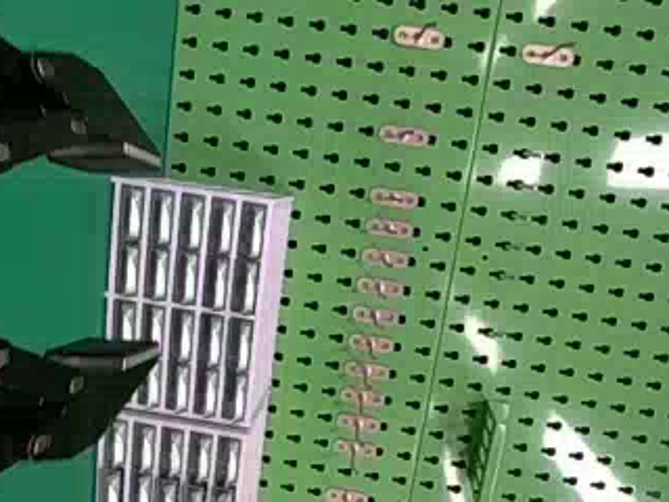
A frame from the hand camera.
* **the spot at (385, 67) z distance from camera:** 0.703 meters
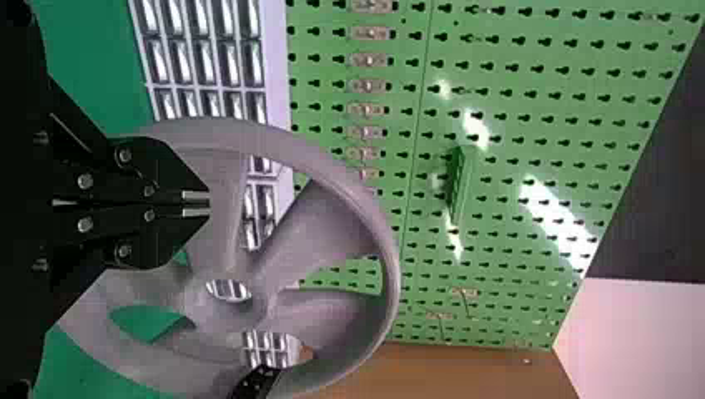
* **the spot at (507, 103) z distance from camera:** 0.745 meters
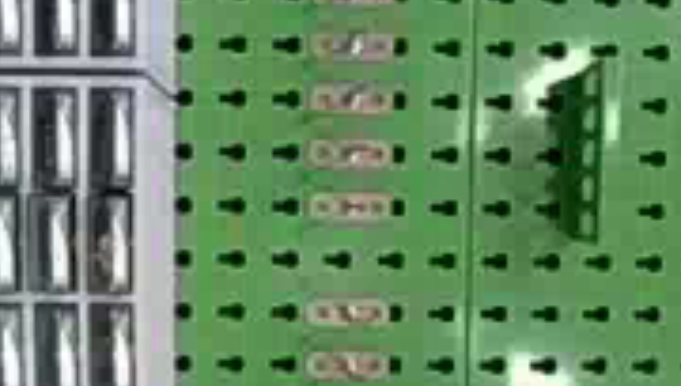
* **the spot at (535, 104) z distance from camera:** 0.783 meters
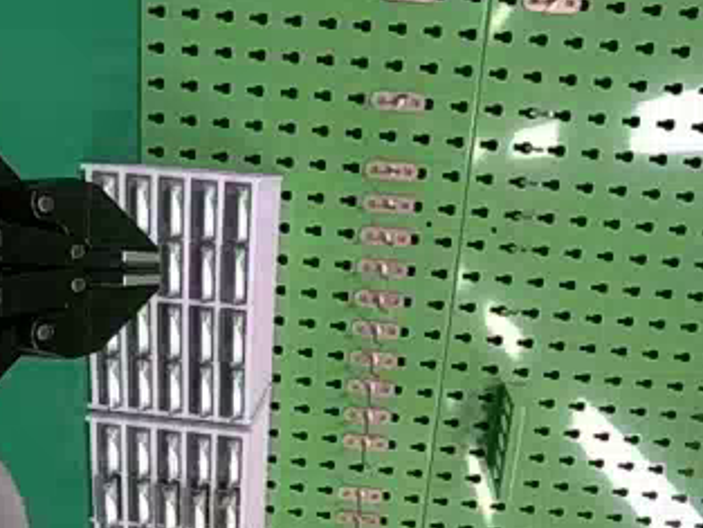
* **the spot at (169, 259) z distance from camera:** 0.610 meters
